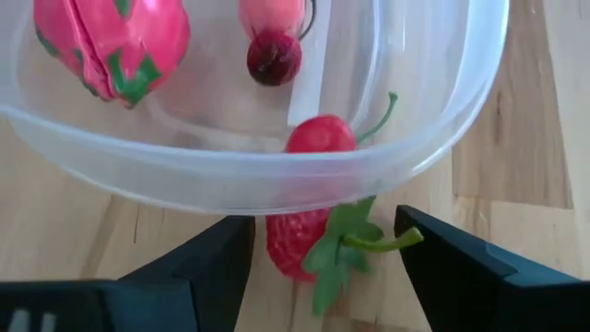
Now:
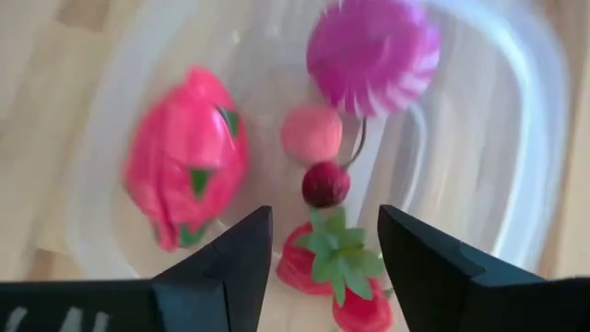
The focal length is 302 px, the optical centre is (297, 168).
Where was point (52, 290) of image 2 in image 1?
on the gripper
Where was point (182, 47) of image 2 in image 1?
out of view
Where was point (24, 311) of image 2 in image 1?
on the gripper
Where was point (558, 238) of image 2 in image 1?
[554, 117]
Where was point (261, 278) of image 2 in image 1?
on the gripper
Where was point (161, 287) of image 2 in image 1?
on the gripper
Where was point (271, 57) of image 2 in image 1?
out of view
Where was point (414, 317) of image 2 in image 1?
on the gripper
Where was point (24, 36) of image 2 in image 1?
out of view
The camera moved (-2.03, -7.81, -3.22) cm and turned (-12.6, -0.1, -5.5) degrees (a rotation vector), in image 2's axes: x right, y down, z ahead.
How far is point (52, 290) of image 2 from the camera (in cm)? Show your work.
In image 1: it moves with the camera, so can't triangulate
Estimated depth ≈ 3.6 cm
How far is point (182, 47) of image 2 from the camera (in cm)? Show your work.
In image 1: out of view, so can't triangulate
Estimated depth ≈ 18.4 cm
